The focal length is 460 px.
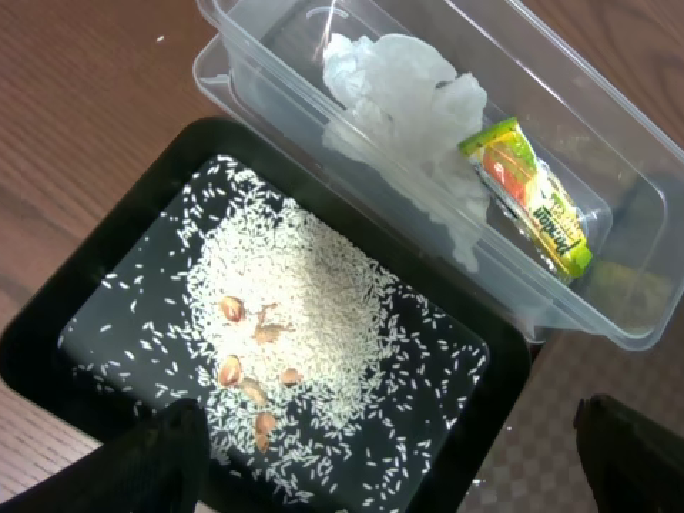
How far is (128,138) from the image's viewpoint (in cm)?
31.9

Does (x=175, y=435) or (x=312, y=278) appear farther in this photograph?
(x=312, y=278)

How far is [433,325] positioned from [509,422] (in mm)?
94

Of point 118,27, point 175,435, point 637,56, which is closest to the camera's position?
point 175,435

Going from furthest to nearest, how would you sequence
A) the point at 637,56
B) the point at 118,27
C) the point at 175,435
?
the point at 637,56
the point at 118,27
the point at 175,435

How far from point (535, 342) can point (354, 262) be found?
15.5 centimetres

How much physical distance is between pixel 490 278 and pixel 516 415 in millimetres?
112

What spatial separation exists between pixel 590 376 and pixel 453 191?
189mm

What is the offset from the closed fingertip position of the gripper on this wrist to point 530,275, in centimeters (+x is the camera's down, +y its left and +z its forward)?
(-2.3, -10.1, 16.4)

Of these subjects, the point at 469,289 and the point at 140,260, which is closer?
the point at 140,260

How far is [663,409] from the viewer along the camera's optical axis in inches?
14.23

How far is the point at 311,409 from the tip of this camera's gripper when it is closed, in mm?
229

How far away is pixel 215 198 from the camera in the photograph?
0.32 metres

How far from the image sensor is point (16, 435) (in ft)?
0.93

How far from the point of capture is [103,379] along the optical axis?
11.56 inches

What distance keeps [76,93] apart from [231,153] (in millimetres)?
104

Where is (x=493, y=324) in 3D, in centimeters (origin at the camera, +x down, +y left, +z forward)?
(5.0, -11.2, 33.2)

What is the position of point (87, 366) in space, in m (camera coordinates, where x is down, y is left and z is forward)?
(0.067, 0.152, 0.293)

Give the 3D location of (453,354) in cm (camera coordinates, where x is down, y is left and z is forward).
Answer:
(7.2, -8.3, 33.4)

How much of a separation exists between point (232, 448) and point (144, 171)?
0.616 ft

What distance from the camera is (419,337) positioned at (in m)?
0.33

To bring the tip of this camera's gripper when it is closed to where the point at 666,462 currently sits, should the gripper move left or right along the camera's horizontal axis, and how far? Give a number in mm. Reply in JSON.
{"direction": "right", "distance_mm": 37}

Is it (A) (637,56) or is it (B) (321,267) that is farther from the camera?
(A) (637,56)

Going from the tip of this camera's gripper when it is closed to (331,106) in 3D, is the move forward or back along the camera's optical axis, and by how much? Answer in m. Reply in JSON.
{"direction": "forward", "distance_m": 0.151}

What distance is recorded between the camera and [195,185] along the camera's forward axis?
0.32 meters

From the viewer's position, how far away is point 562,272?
13.72 inches

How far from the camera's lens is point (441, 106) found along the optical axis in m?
0.33
